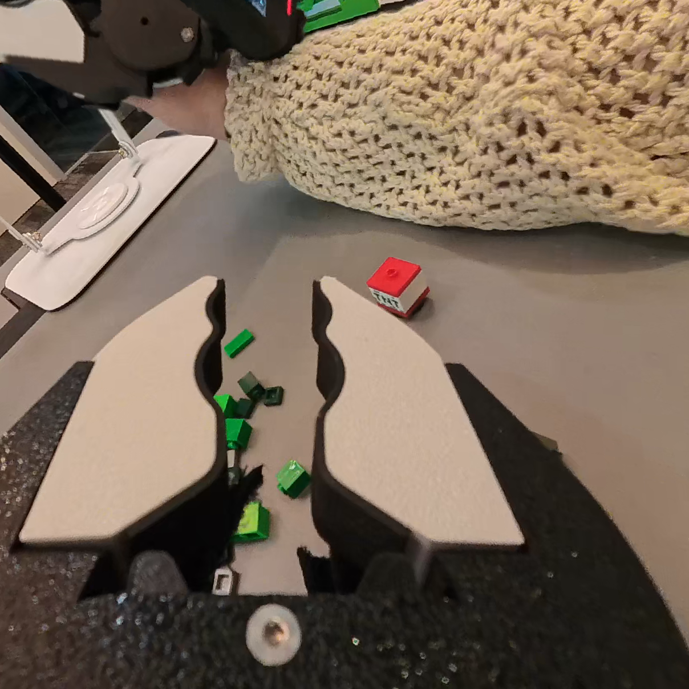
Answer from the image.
Is the camera more than 20 cm away from the cream knitted sleeve @ (551, 76)? No
Is the camera more than 10 cm away from the grey counter @ (610, 449)? Yes
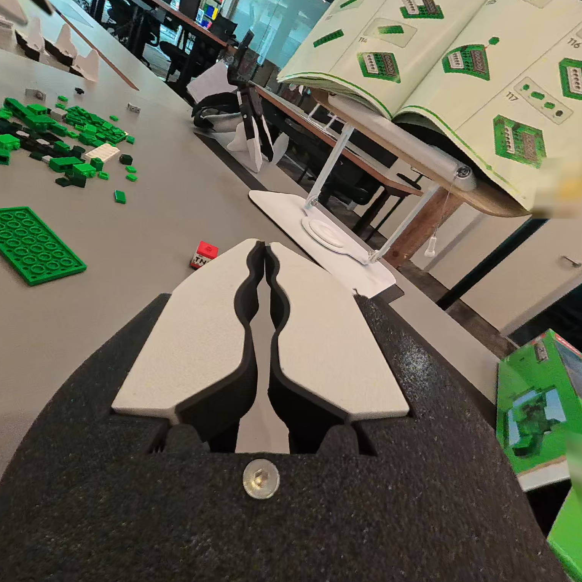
Is the camera more than 63 cm away from the open instruction book @ (472, 60)? No
Is the camera more than 230 cm away from the point at (292, 3)? Yes
